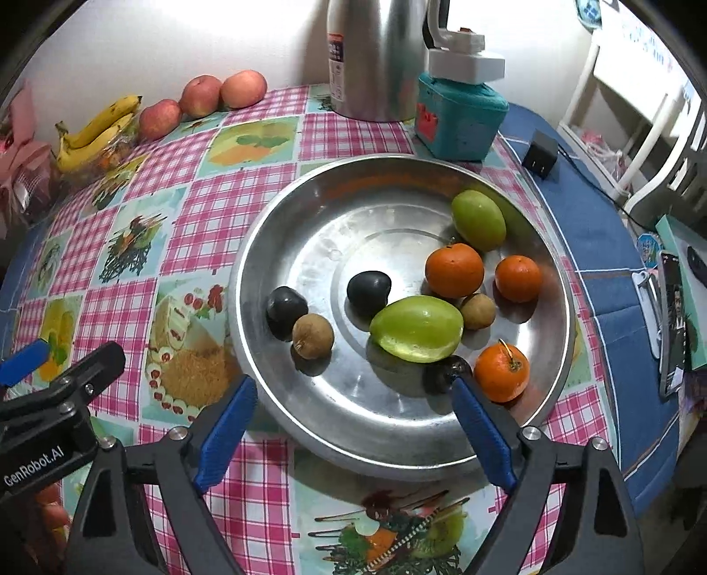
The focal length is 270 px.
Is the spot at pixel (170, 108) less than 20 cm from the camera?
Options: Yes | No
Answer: No
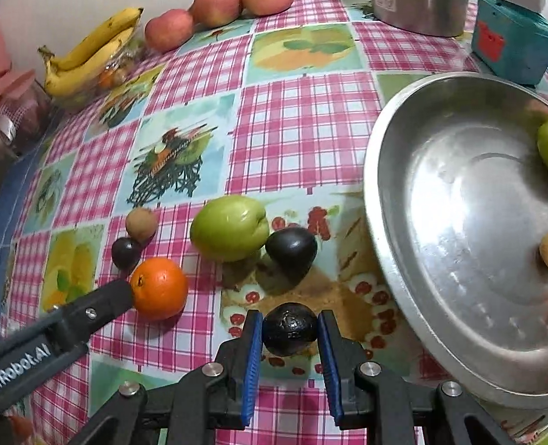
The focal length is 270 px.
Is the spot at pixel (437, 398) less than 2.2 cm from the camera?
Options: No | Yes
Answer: No
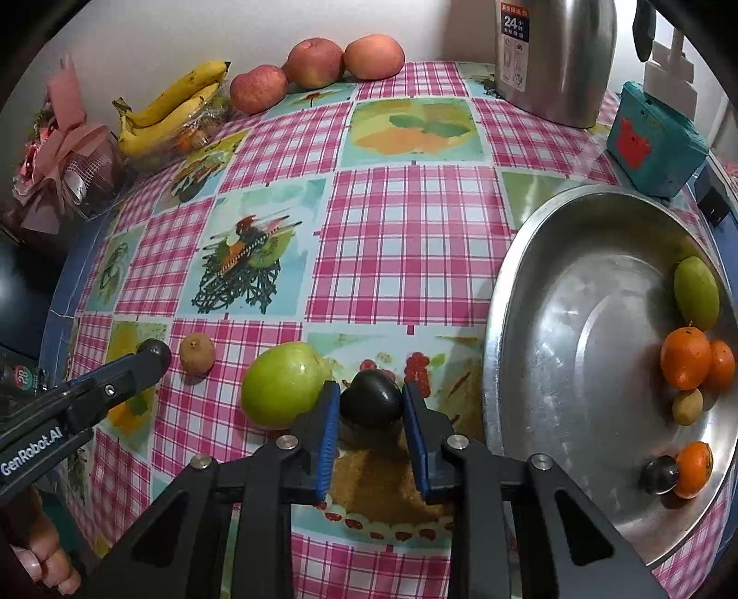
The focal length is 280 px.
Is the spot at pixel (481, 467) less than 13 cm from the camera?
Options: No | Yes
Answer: Yes
